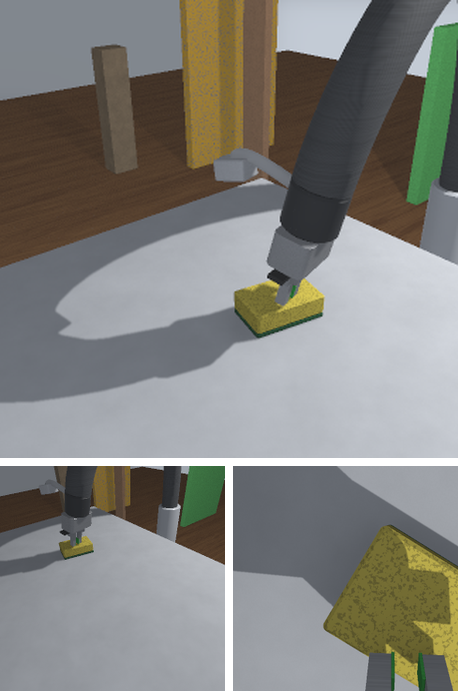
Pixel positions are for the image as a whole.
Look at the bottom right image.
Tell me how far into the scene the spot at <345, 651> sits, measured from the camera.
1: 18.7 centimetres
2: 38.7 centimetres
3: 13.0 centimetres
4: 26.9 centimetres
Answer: 1
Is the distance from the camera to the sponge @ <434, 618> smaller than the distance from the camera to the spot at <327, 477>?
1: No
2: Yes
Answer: 2
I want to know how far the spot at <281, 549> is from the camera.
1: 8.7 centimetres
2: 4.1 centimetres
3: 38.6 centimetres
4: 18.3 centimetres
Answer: 4
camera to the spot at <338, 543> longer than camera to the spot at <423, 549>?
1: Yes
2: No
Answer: 1
